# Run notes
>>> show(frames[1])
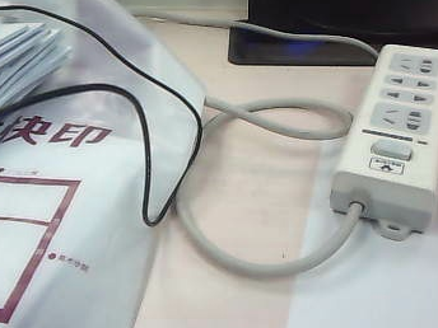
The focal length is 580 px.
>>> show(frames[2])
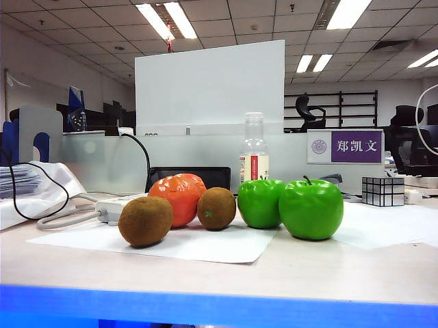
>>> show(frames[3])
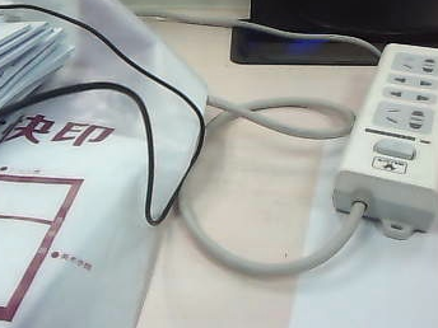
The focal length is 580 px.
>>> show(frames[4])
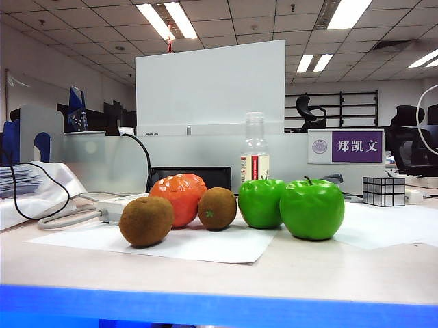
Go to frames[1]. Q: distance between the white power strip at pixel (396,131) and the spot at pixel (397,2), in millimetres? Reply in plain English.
288 millimeters
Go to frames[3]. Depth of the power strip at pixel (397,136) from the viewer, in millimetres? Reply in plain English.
Looks like 362 millimeters.
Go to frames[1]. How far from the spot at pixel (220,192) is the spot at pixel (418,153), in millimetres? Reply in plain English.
I'd say 120 millimeters.
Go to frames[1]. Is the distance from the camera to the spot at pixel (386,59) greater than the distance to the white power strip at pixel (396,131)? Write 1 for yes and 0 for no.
1
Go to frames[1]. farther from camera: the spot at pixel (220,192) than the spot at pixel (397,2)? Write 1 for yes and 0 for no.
0
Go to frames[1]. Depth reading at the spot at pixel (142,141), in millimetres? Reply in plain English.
Maybe 367 millimeters.
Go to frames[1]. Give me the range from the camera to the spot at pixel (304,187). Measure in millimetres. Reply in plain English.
It's roughly 379 millimeters from the lens.
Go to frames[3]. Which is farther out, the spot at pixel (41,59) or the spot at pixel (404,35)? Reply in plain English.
The spot at pixel (404,35), it's more distant.
